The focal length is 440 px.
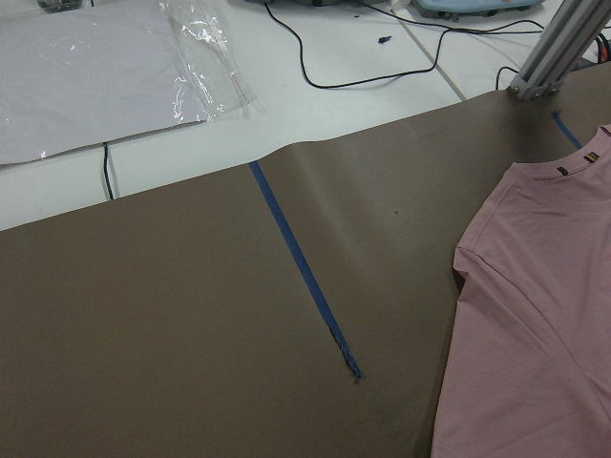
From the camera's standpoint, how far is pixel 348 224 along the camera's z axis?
1.521 feet

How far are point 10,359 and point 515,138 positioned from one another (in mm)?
582

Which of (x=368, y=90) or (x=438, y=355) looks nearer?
(x=438, y=355)

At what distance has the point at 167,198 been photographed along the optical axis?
0.45 m

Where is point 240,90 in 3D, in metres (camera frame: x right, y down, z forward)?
(-0.102, -0.219, 0.686)

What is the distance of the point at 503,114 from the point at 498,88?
21.1cm

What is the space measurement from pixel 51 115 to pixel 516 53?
0.78 m

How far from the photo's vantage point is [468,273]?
446mm

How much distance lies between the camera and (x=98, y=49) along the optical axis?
2.241ft

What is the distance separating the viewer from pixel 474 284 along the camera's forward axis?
443 millimetres

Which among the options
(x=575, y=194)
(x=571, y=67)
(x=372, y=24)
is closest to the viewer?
(x=575, y=194)

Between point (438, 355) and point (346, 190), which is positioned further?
point (346, 190)

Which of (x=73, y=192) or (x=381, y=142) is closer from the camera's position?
(x=381, y=142)

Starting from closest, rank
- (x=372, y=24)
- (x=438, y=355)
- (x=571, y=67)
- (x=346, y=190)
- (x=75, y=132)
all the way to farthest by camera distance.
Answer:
1. (x=438, y=355)
2. (x=346, y=190)
3. (x=571, y=67)
4. (x=75, y=132)
5. (x=372, y=24)

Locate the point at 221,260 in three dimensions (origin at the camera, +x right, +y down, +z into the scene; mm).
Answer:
(-82, 27, 428)

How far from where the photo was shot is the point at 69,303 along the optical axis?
392 millimetres

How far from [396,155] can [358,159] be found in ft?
0.15

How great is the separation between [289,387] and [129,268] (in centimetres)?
18.4

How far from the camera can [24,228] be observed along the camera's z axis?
421mm

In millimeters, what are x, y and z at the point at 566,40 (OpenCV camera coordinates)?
(299, -220, 507)

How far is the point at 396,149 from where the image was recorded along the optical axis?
522mm

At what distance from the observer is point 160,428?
35.1 cm

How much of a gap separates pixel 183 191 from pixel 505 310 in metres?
0.34
